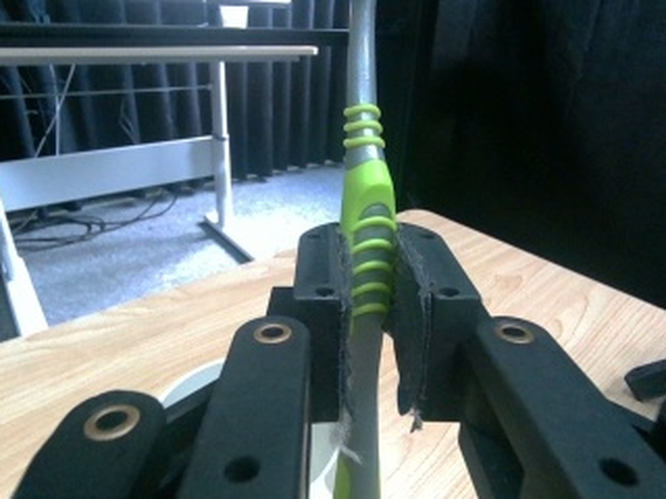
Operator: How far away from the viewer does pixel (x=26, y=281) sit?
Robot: The depth is 137.4 cm.
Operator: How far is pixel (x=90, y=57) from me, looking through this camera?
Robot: Roughly 92.2 cm.
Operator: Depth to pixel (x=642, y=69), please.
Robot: Depth: 106.8 cm.
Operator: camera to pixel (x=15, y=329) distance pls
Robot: Maybe 123.6 cm.
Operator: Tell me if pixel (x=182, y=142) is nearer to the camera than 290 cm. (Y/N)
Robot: Y
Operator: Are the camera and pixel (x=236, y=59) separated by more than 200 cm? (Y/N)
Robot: N
